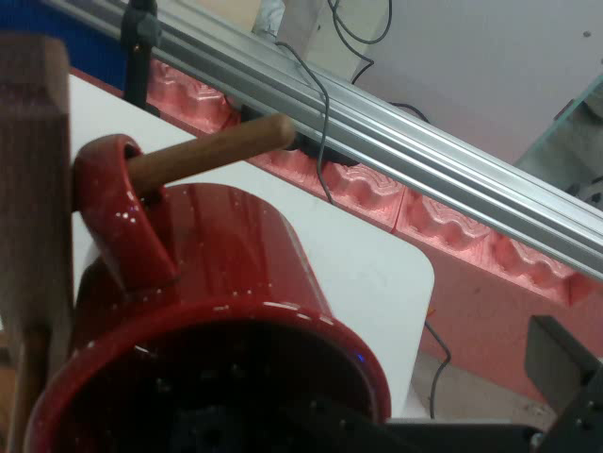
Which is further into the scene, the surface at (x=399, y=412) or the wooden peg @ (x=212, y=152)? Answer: The surface at (x=399, y=412) is the farther one.
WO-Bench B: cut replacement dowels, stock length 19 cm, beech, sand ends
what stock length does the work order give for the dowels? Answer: The stock length given is 19 cm.
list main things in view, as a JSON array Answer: ["red mug", "wooden rack with pegs", "white tabletop", "metal rail", "black cables"]
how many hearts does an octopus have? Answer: An octopus has three hearts.
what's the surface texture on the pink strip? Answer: wavy, bumpy ridges
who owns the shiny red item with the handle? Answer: can't tell from the photo
